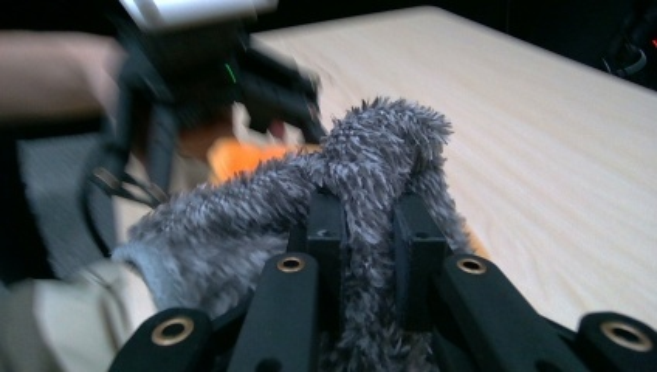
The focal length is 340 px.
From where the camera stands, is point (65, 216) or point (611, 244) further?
point (65, 216)

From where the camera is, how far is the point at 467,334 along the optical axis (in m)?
0.06

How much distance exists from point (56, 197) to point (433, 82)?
1.37 m

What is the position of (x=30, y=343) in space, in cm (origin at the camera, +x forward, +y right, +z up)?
(26.5, -23.5, -12.4)

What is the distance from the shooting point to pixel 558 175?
30.0 centimetres

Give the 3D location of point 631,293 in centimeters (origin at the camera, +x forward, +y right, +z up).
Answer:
(21.5, 19.6, -6.9)

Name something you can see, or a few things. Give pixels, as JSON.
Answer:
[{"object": "grey furry cloth", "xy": [364, 163]}]

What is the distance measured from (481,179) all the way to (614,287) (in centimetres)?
11.8

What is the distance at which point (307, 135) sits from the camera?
0.20 m

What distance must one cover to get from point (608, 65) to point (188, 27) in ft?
5.99

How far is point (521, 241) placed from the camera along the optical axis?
0.25m

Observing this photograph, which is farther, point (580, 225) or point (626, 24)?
point (626, 24)

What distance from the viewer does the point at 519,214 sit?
0.27 meters

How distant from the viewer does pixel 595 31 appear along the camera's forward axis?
1301 millimetres

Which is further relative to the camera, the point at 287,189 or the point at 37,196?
the point at 37,196

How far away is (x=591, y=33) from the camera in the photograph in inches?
51.60

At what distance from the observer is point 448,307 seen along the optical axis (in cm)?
6.5

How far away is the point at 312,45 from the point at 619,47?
1.56m
